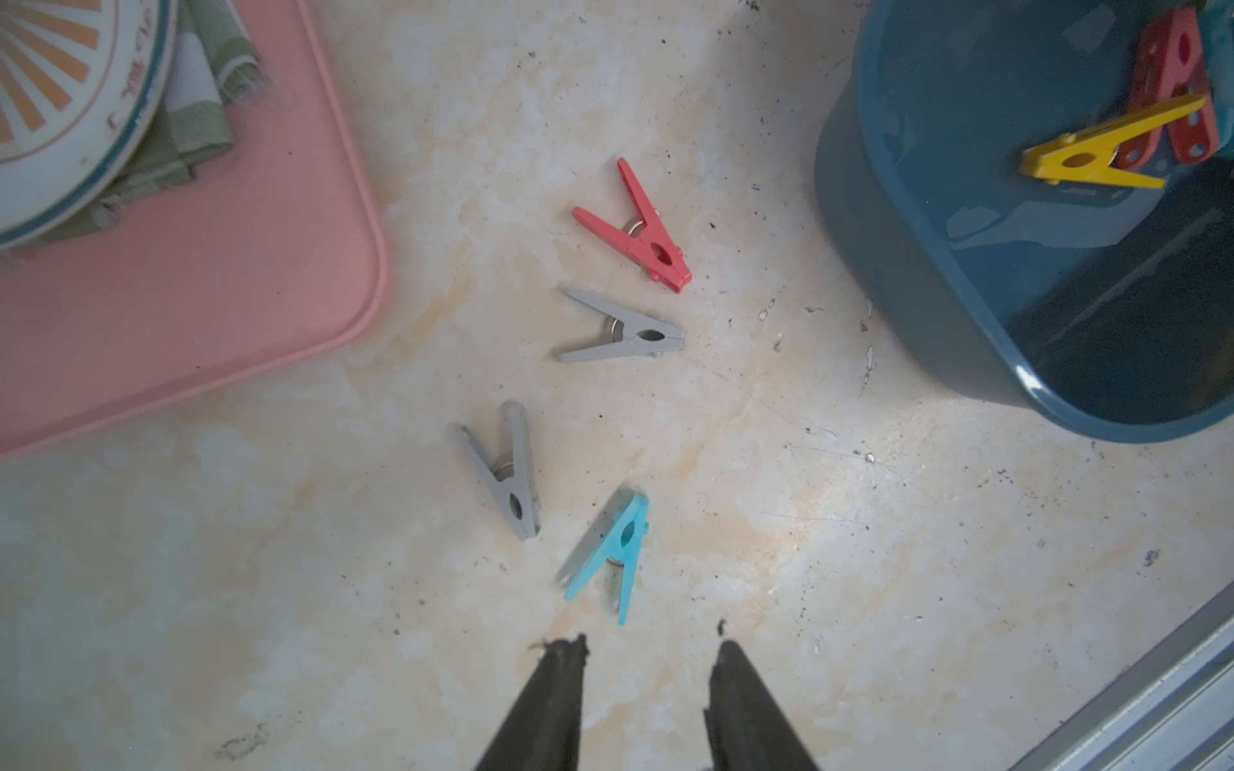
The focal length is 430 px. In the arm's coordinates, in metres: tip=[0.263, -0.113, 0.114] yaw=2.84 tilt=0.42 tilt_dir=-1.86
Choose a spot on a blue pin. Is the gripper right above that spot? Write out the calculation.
Blue pin: at (610, 555)
Spot straight below the gripper: (631, 519)
Gap right in the picture ≈ -0.010 m
Gap up in the picture ≈ -0.016 m
Picture right, in the arm's axes = (cos(yaw), sin(yaw)) = (cos(2.84), sin(2.84)) = (-0.955, 0.297)
Picture up, in the arm's axes = (-sin(yaw), cos(yaw)) = (-0.297, -0.955)
Move = gap right × picture right + gap up × picture up = -0.010 × (-0.955, 0.297) + (-0.016) × (-0.297, -0.955) = (0.014, 0.012) m
New position = tip + move = (0.263, -0.113) + (0.014, 0.012) = (0.277, -0.101) m
Distance to move = √(0.014² + 0.012²) = 0.018 m
Lined up (within 0.02 m)? 0.018 < 0.02, so yes
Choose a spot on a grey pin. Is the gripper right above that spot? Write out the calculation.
Grey pin: at (511, 473)
Spot straight below the gripper: (631, 519)
Gap right in the picture ≈ -0.054 m
Gap up in the picture ≈ 0.018 m
Picture right, in the arm's axes = (cos(yaw), sin(yaw)) = (cos(2.84), sin(2.84)) = (-0.955, 0.297)
Picture up, in the arm's axes = (-sin(yaw), cos(yaw)) = (-0.297, -0.955)
Move = gap right × picture right + gap up × picture up = -0.054 × (-0.955, 0.297) + 0.018 × (-0.297, -0.955) = (0.046, -0.033) m
New position = tip + move = (0.263, -0.113) + (0.046, -0.033) = (0.309, -0.146) m
Distance to move = √(0.046² + (-0.033)²) = 0.057 m
Lined up (within 0.02 m)? 0.057 ≥ 0.02, so no
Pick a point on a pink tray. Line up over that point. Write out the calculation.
Pink tray: at (201, 267)
Spot straight below the gripper: (631, 519)
Gap right in the picture ≈ -0.188 m
Gap up in the picture ≈ 0.104 m
Picture right, in the arm's axes = (cos(yaw), sin(yaw)) = (cos(2.84), sin(2.84)) = (-0.955, 0.297)
Picture up, in the arm's axes = (-sin(yaw), cos(yaw)) = (-0.297, -0.955)
Move = gap right × picture right + gap up × picture up = -0.188 × (-0.955, 0.297) + 0.104 × (-0.297, -0.955) = (0.149, -0.155) m
New position = tip + move = (0.263, -0.113) + (0.149, -0.155) = (0.412, -0.268) m
Distance to move = √(0.149² + (-0.155)²) = 0.215 m
Lined up to begin with (within 0.02 m)? 0.215 ≥ 0.02, so no
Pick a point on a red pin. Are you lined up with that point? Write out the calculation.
Red pin: at (637, 223)
Spot straight below the gripper: (631, 519)
Gap right in the picture ≈ 0.003 m
Gap up in the picture ≈ 0.119 m
Picture right, in the arm's axes = (cos(yaw), sin(yaw)) = (cos(2.84), sin(2.84)) = (-0.955, 0.297)
Picture up, in the arm's axes = (-sin(yaw), cos(yaw)) = (-0.297, -0.955)
Move = gap right × picture right + gap up × picture up = 0.003 × (-0.955, 0.297) + 0.119 × (-0.297, -0.955) = (-0.038, -0.113) m
New position = tip + move = (0.263, -0.113) + (-0.038, -0.113) = (0.225, -0.226) m
Distance to move = √((-0.038)² + (-0.113)²) = 0.119 m
Lined up (within 0.02 m)? 0.119 ≥ 0.02, so no
